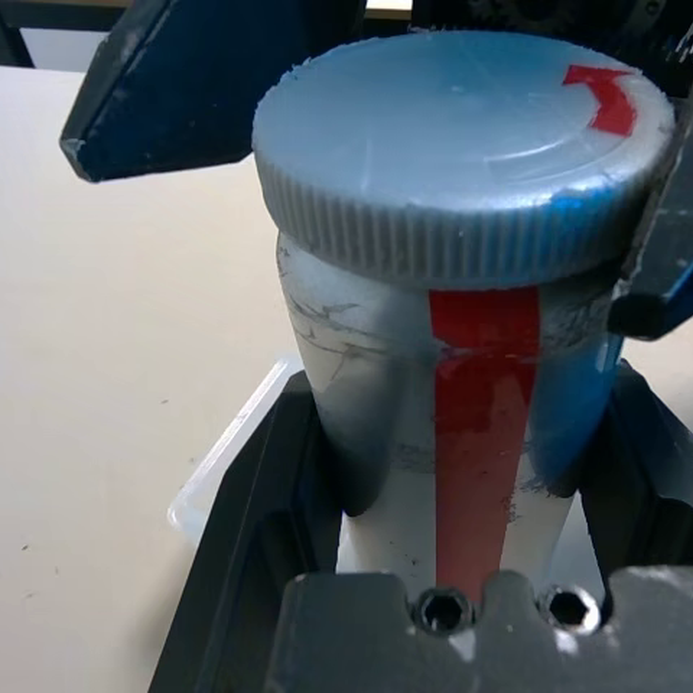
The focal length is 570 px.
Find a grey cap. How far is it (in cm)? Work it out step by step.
Location: (439, 159)
Opposite edges: (256, 160), (659, 160)
Size in pixels = 659 - 256 = 403 px
Physical size ≈ 4.9 cm
Distance = focal length · physical size / size in pixels = 570 · 4.9 / 403 = 6.9 cm
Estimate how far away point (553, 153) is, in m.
0.07
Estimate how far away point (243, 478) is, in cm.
9.3
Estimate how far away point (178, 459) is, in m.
0.24
